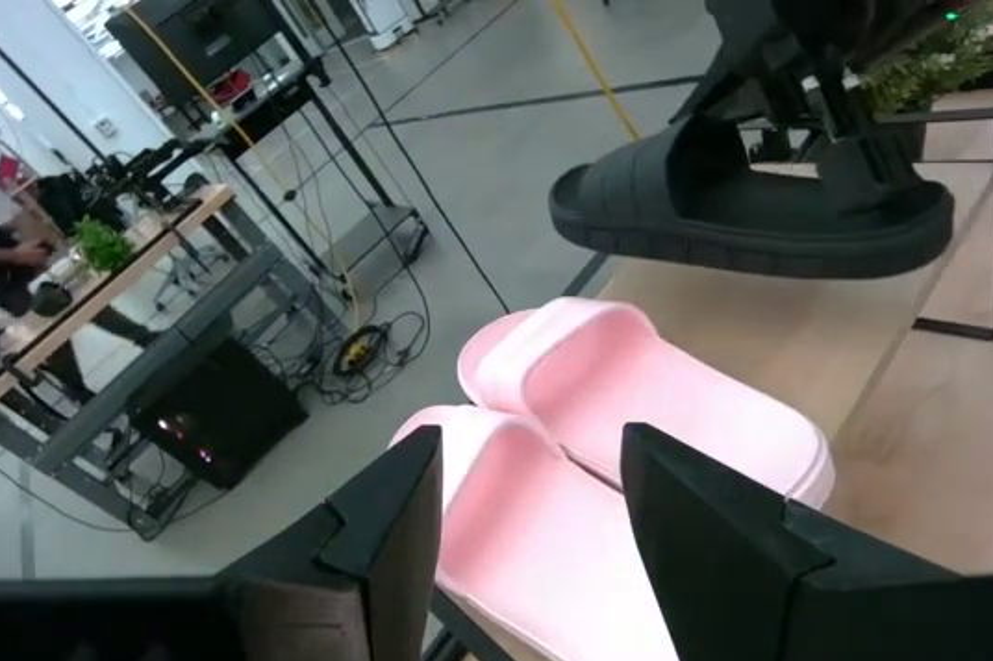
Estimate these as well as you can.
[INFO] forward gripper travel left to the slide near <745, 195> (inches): 9.8
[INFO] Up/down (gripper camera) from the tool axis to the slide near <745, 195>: up
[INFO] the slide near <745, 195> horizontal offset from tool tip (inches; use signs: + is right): +5.7
